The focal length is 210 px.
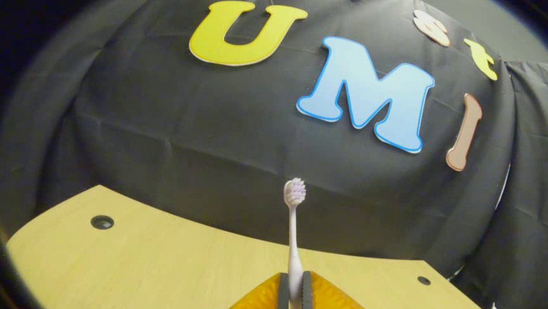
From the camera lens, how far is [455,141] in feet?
1.703

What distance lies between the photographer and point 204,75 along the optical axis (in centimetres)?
50.6

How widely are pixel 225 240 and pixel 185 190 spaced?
19.1 centimetres

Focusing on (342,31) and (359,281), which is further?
(342,31)

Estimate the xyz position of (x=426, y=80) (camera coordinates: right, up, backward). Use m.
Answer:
(0.507, 0.318, -0.512)

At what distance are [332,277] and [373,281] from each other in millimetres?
129

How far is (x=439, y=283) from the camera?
0.364 metres

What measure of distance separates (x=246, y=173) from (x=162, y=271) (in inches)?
13.07

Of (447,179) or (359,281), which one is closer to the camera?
(359,281)

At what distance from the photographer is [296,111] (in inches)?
20.30

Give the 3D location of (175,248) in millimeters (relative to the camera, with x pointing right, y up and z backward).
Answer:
(-208, -207, -337)

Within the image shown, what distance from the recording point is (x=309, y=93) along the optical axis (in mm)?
516

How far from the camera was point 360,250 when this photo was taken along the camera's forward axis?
53.7cm

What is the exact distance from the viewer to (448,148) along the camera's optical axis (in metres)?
0.520

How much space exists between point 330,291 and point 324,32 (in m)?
0.680

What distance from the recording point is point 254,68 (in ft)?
1.676

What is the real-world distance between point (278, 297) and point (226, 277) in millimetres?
288

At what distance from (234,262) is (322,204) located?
0.292 m

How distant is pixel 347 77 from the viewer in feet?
1.680

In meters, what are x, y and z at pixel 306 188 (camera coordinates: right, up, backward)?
(0.086, -0.099, -0.519)

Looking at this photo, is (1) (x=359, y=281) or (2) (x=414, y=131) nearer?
(1) (x=359, y=281)
